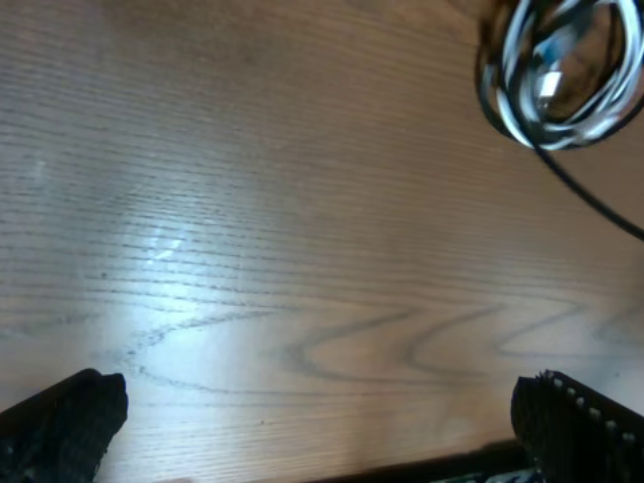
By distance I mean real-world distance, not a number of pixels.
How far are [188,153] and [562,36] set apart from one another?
21.8cm

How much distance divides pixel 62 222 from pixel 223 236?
79 mm

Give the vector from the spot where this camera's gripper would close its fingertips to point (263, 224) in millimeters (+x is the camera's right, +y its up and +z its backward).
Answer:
(-32, 43, -153)

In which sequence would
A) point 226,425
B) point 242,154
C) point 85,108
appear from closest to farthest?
point 85,108 < point 242,154 < point 226,425

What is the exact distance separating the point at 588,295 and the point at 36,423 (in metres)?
0.442

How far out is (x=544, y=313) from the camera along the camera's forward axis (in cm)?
39.1

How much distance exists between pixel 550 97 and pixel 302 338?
0.224m

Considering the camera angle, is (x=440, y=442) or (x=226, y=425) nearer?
(x=226, y=425)

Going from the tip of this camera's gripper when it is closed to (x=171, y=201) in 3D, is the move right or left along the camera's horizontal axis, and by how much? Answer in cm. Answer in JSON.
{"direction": "left", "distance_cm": 7.7}

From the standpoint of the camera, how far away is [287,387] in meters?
0.324

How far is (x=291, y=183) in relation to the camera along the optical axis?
242 millimetres

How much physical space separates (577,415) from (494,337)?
1.065 feet

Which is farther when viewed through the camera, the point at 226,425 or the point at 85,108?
the point at 226,425

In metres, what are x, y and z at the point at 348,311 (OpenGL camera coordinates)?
(0.018, -0.049, -0.306)

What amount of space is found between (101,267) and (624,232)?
0.403 m

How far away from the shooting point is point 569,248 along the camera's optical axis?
356 millimetres

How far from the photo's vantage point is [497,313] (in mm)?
366

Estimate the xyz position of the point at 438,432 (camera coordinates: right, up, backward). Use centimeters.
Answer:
(11.6, -19.1, -43.4)

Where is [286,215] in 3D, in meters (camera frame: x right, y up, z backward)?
(-0.020, 0.015, -0.250)

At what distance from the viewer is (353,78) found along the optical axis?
0.223 metres

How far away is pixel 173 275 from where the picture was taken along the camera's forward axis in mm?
245

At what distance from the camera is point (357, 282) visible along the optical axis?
0.967ft

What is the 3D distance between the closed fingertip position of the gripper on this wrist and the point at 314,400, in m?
0.263

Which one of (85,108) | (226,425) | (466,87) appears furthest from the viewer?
(226,425)

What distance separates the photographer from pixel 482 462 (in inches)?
19.31

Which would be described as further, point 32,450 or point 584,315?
point 584,315

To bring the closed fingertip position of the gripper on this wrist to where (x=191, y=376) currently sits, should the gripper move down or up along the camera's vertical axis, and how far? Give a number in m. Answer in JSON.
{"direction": "down", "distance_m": 0.055}
